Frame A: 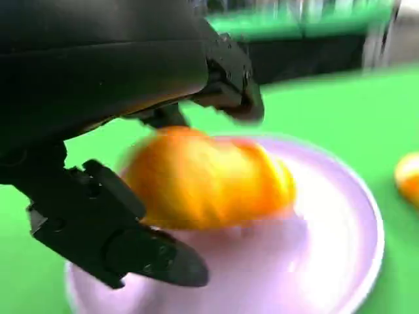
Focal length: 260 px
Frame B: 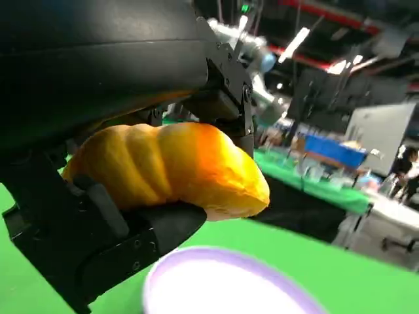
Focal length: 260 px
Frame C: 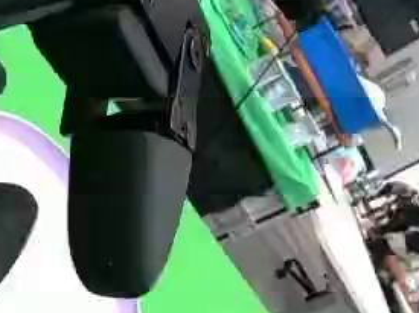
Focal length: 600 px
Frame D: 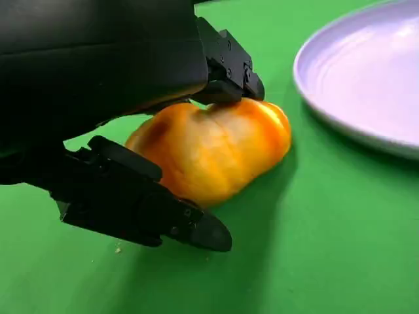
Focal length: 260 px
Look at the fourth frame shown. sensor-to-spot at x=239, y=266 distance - 13.1 centimetres.
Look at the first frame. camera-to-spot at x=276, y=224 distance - 19.6 centimetres.
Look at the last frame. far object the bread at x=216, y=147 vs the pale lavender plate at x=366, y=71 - The pale lavender plate.
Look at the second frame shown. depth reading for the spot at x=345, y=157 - 117.7 centimetres.
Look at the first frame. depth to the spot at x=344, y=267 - 15.5 centimetres.
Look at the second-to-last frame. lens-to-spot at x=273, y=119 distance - 128.5 centimetres.
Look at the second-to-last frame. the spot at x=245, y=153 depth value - 131.7 centimetres.
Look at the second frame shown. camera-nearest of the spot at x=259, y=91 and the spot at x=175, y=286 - The spot at x=175, y=286.
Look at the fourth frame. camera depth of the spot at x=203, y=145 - 13.4 centimetres.
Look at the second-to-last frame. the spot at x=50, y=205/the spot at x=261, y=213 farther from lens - The spot at x=261, y=213.
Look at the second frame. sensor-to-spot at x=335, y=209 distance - 111.7 centimetres.
